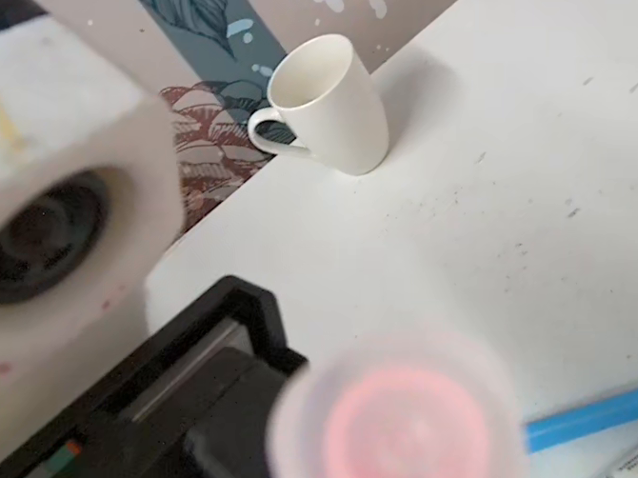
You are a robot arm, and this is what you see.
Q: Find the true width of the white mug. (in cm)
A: 10.3 centimetres or so.
